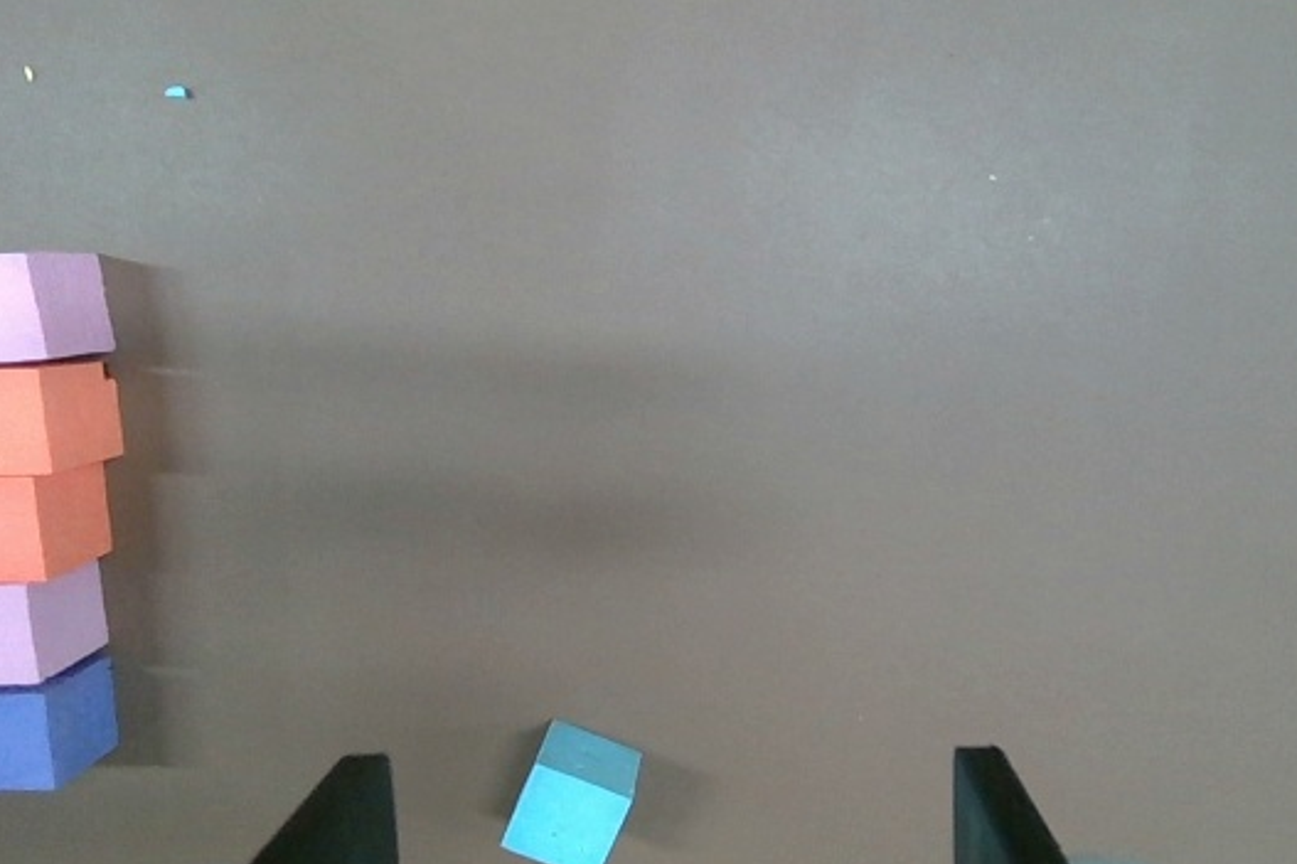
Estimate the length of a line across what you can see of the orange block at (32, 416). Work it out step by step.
Real span ≈ 6.0 cm
Edge pixels: (31, 366), (35, 474)
Span in pixels = √((35 − 31)² + (474 − 366)²) = 108 px
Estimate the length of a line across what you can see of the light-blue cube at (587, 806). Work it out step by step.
Real span ≈ 6.2 cm
Edge pixels: (526, 781), (624, 821)
Span in pixels = √((624 − 526)² + (821 − 781)²) = 106 px
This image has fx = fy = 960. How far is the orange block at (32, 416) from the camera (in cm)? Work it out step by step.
Distance = focal length × real span ÷ span in pixels = 960 × 6.0 ÷ 108 = 53.3 cm
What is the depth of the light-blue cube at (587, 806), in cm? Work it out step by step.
Distance = focal length × real span ÷ span in pixels = 960 × 6.2 ÷ 106 = 56.2 cm
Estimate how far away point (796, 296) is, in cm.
57.0
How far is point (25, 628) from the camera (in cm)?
53.6
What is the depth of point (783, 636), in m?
0.60
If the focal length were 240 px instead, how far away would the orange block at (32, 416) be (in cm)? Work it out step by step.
Distance = focal length × real span ÷ span in pixels = 240 × 6.0 ÷ 108 = 13.3 cm
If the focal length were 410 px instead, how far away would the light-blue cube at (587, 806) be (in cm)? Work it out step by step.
Distance = focal length × real span ÷ span in pixels = 410 × 6.2 ÷ 106 = 24.0 cm
